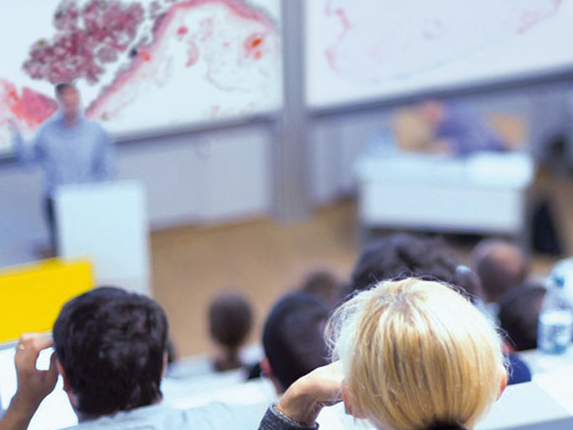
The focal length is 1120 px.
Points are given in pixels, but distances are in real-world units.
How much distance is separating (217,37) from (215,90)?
0.58 ft

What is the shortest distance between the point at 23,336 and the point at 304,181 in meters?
4.86

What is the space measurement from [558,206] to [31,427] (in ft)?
17.7

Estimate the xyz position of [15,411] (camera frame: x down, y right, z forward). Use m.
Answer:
(0.37, -0.51, 2.12)

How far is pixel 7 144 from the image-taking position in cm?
356

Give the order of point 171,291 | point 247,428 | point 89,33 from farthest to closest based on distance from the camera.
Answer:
point 171,291
point 89,33
point 247,428

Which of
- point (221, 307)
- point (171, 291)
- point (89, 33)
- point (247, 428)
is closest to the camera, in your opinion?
point (247, 428)

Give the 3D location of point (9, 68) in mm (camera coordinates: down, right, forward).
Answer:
(-447, -845, 3400)

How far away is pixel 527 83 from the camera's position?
4255mm

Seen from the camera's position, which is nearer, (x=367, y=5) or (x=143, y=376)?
(x=143, y=376)

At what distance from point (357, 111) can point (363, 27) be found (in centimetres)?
40

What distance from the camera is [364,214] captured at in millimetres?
6610

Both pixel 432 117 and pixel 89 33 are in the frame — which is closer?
pixel 89 33

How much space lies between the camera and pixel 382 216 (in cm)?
662

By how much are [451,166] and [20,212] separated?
98.3 inches

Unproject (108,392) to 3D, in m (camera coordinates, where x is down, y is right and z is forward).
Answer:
(0.33, -0.33, 2.05)

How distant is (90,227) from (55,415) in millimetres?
2161

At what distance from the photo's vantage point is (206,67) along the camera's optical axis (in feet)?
11.7

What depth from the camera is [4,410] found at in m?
2.30

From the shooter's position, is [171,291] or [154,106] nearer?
[154,106]

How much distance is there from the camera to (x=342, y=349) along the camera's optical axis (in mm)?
1594

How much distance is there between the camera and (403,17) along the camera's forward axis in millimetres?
3842

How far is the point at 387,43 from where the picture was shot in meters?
3.90
